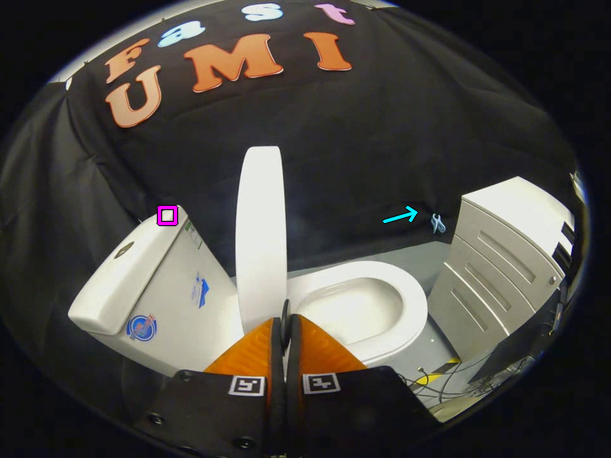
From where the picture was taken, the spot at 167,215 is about 38 centimetres away.
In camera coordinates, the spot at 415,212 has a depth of 121 centimetres.
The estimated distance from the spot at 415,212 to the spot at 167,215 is 133 centimetres.
